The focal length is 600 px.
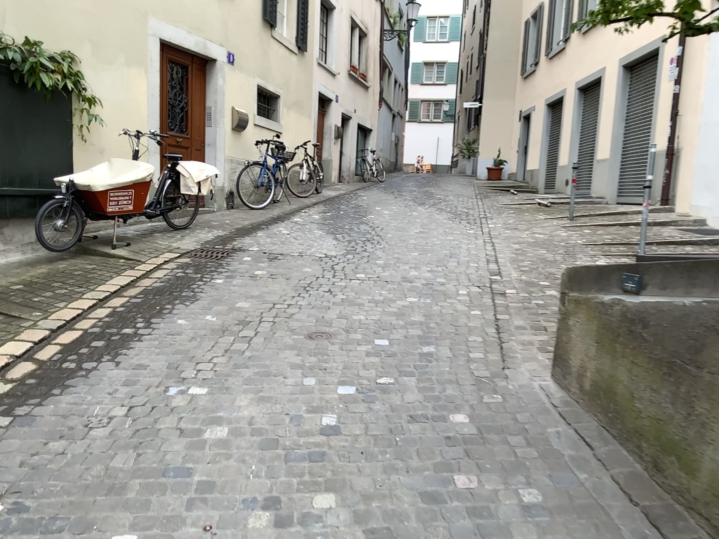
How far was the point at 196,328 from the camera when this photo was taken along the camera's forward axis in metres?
3.96

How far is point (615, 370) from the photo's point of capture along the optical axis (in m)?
2.66

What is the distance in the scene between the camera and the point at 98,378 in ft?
10.5

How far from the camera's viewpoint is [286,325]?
4039 millimetres

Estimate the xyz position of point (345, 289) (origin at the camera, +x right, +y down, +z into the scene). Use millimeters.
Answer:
(-67, 160, 4938)

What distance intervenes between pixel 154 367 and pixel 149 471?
1045 millimetres

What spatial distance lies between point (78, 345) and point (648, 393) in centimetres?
311

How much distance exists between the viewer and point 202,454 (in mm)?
2512

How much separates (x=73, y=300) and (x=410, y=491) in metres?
3.17

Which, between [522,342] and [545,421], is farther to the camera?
[522,342]

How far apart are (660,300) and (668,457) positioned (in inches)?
23.7

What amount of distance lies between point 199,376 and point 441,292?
2.31m

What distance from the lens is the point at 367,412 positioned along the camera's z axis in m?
2.87

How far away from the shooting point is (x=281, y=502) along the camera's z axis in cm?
222

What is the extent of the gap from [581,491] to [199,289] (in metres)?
3.38

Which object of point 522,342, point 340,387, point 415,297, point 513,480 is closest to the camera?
point 513,480

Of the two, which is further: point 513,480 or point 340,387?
point 340,387

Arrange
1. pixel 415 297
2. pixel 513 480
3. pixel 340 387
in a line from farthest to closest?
pixel 415 297, pixel 340 387, pixel 513 480

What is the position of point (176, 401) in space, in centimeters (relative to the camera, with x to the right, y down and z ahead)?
(-88, 65, 297)

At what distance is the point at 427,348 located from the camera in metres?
3.66

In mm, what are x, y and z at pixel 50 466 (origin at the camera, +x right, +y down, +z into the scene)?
(-1229, 796, 2428)

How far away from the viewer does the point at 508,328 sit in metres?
4.05
